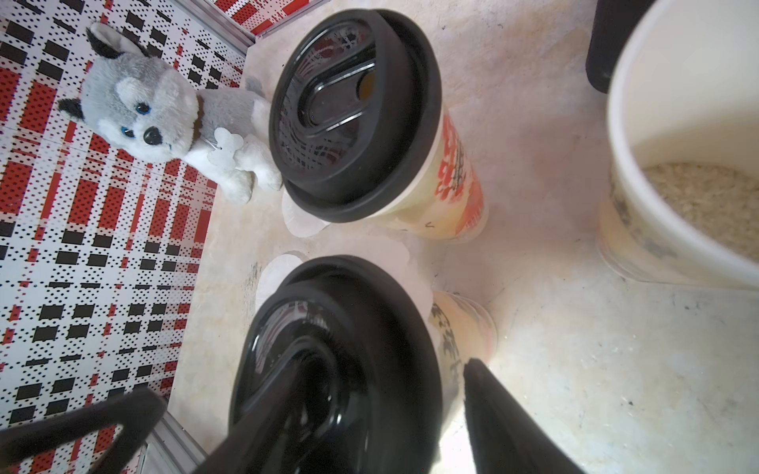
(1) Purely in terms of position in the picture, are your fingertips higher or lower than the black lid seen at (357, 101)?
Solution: The fingertips are lower in the picture.
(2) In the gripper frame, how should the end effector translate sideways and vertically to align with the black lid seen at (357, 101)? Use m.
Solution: Move the gripper 0.011 m left and 0.084 m up.
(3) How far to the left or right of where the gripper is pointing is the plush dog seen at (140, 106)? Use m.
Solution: 0.274 m left, more or less.
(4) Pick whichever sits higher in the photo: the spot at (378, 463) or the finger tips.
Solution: The finger tips are higher in the photo.
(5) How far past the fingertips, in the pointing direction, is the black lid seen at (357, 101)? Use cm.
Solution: Roughly 4.9 cm ahead of the tips.
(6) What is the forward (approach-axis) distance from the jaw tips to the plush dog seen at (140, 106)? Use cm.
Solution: Estimated 26.1 cm.
